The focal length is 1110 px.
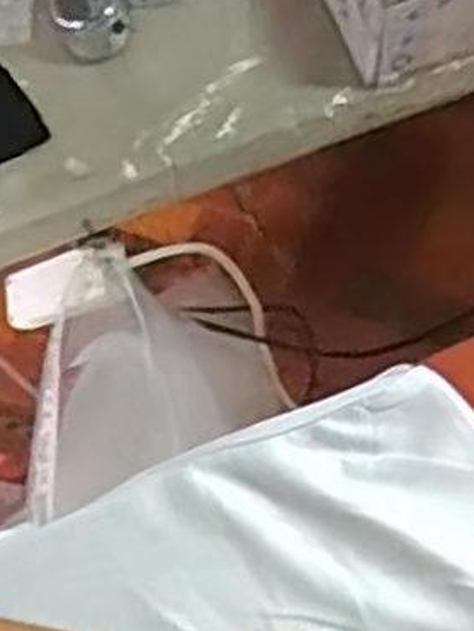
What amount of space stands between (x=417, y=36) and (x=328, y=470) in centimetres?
30.7

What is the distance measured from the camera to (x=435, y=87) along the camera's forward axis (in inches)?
27.77

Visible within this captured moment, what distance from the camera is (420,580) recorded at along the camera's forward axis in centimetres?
43.1

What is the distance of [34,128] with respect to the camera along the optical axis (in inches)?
27.03

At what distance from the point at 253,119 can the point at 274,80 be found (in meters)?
0.030

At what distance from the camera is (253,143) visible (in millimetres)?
687

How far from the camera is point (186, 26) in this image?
711 mm

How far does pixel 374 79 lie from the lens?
26.66 inches

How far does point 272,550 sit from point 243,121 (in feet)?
1.054

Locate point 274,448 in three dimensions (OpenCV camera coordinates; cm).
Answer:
(1.6, 5.5, 45.5)

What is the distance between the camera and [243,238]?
1558 millimetres

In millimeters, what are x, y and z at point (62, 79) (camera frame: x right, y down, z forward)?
(-107, -145, 711)

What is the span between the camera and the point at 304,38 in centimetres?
70.3

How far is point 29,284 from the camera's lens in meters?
0.815

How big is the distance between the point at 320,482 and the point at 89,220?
0.288m

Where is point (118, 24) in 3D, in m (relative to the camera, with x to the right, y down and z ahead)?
(-0.070, -0.172, 0.684)

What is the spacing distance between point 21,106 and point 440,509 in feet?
1.260
